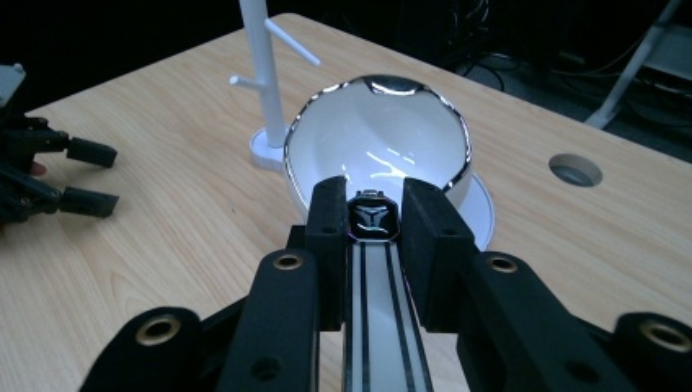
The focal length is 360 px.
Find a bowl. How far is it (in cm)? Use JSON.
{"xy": [377, 131], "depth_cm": 30.3}
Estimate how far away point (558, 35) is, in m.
1.338
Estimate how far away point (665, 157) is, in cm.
36.3
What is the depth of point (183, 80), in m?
0.495
